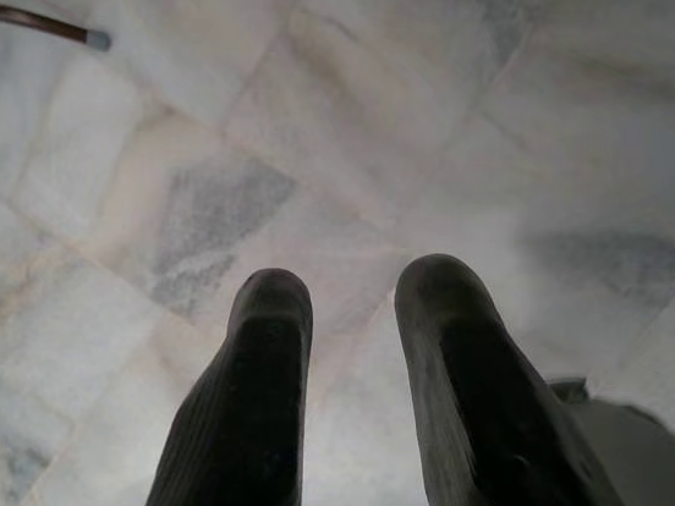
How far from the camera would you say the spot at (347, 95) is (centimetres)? 64.1 centimetres.
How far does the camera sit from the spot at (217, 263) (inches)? Maybe 26.3 inches.
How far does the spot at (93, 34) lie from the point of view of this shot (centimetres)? I'd estimate 69.1 centimetres.
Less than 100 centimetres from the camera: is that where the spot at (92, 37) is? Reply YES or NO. YES.
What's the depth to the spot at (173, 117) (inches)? Depth: 26.9 inches.
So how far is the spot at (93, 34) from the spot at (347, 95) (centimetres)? approx 37.3 centimetres
